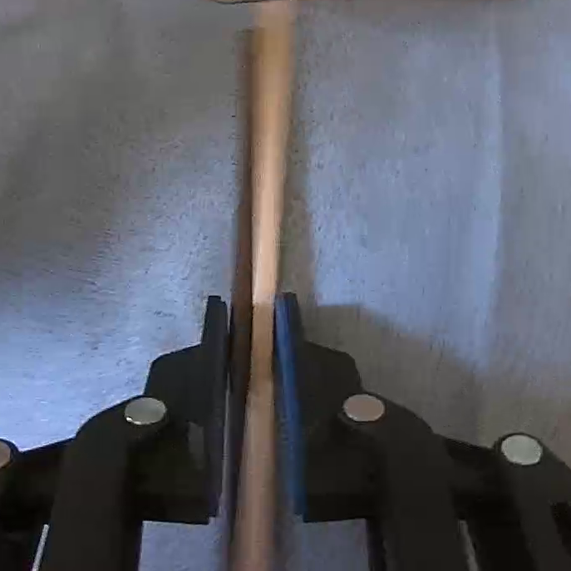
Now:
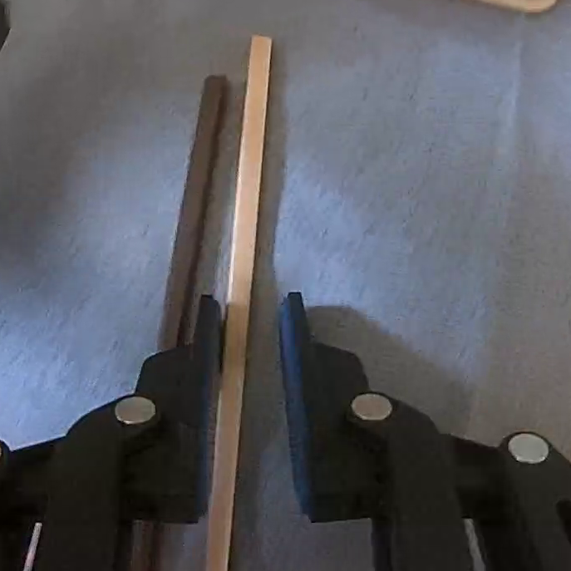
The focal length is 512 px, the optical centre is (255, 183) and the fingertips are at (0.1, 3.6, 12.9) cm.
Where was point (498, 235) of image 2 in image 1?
[495, 224]
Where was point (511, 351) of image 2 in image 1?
[522, 340]
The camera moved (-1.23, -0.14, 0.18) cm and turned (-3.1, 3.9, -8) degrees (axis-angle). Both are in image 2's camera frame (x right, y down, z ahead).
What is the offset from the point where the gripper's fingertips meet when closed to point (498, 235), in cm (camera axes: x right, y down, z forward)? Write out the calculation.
Match in image 1: (495, 224)
Lens distortion: large, but it mostly cancels out here
With the camera's turn undone = (495, 224) rotated by (3.1, -3.9, 8) degrees = (447, 225)
Shift in x = 447 - 498 = -51 px
Pixels from centre = 447 - 255 = 192 px
Depth = (focal length · move right - pixels from centre · move ahead) / shift = (512 · (-1.23) - 192 · 0.18) / (-51) = (-629.76 - 34.56) / (-51) = -664.32 / (-51) = 13.0 cm
Right of the camera ≈ 6.7 cm
Down from the camera ≈ 1.4 cm
Offset = (right, down, depth) - fingertips = (6.7, 1.4, 13.0) - (0.1, 3.6, 12.9) = (6.6, -2.2, 0.1) cm
Is that point where the fingertips would close? no
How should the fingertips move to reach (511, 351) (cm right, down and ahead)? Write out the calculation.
Match in image 1: (522, 340)
Lens distortion: large, but it mostly cancels out here
With the camera's turn undone = (522, 340) rotated by (3.1, -3.9, 8) degrees = (454, 337)
Shift in x = 454 - 511 = -57 px
Pixels from centre = 454 - 255 = 199 px
Depth = (focal length · move right - pixels from centre · move ahead) / shift = (512 · (-1.23) - 199 · 0.18) / (-57) = (-629.76 - 35.82) / (-57) = -665.58 / (-57) = 11.7 cm
Right of the camera ≈ 6.7 cm
Down from the camera ≈ 4.4 cm
Offset = (right, down, depth) - fingertips = (6.7, 4.4, 11.7) - (0.1, 3.6, 12.9) = (6.6, 0.8, -1.2) cm
Is that point where the fingertips would close? no
